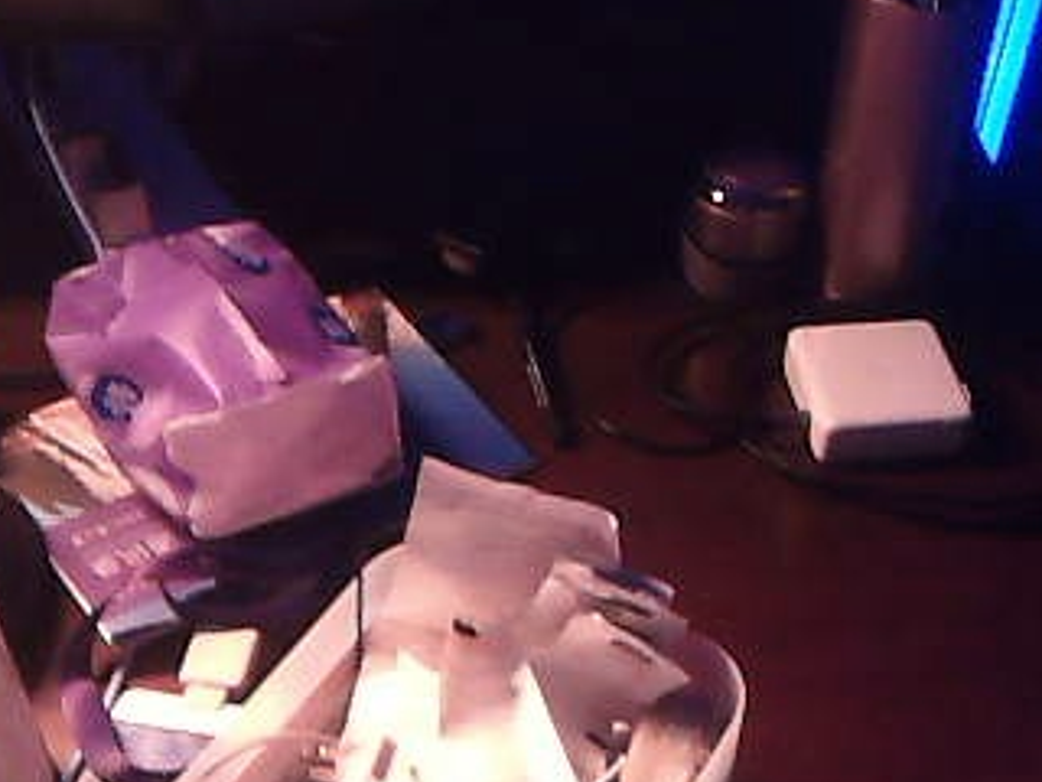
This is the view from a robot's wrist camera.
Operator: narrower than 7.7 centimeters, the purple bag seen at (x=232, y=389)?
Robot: nope
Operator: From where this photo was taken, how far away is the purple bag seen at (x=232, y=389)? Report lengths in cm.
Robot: 60.2 centimeters
